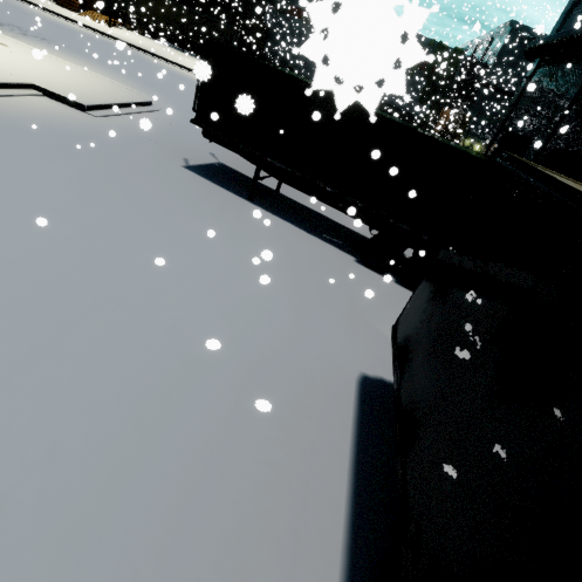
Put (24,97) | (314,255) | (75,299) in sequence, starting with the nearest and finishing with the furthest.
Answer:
(75,299)
(314,255)
(24,97)

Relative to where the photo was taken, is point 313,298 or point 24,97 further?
point 24,97

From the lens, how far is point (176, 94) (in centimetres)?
2253

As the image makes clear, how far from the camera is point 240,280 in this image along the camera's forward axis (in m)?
8.02

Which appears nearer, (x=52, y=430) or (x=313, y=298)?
(x=52, y=430)

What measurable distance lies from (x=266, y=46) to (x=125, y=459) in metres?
62.4

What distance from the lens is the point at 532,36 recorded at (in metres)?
48.3

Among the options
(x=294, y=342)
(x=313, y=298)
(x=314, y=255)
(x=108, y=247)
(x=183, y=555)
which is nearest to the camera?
(x=183, y=555)

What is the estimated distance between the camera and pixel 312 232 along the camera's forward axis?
11.7 meters

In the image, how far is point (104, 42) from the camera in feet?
96.8

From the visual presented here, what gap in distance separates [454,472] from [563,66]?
25.3 meters

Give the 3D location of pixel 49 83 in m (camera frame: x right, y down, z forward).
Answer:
(-8.82, -7.53, 14.59)

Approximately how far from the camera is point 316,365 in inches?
255

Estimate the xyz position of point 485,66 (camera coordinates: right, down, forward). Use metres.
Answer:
(28.51, -32.55, 56.39)

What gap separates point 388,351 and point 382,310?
1.60 m

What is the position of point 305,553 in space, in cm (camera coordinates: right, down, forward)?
(16, 282, 383)

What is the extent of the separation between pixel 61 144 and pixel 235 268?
6.78m

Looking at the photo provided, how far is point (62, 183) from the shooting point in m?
9.05

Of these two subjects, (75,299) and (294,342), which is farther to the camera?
(294,342)

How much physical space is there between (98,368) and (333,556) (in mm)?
3725

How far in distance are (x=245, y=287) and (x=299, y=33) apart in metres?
57.6

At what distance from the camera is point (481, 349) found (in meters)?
3.10

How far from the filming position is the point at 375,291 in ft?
31.9
